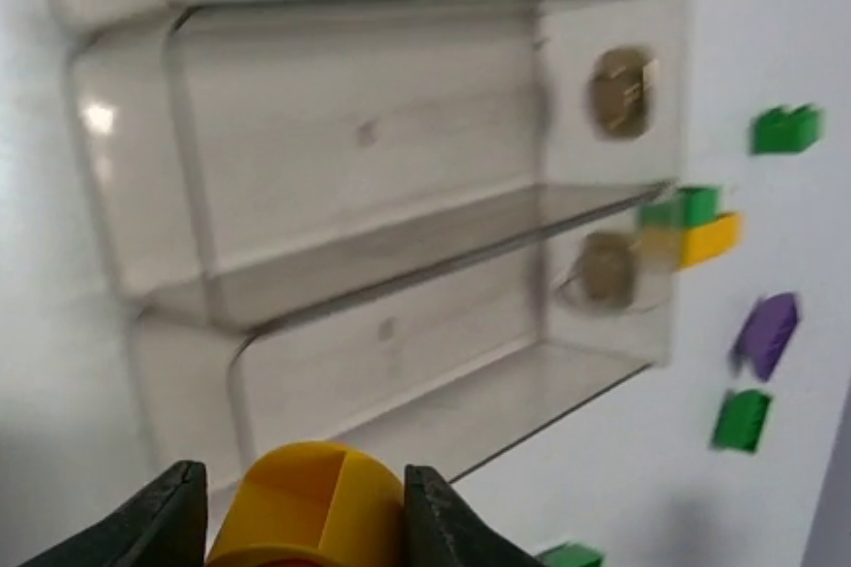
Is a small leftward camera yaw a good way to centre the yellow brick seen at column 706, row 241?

no

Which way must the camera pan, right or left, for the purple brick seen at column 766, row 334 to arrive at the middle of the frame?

right

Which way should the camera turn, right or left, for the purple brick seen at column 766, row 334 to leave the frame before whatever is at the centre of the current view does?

left

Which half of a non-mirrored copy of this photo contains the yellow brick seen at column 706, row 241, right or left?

right

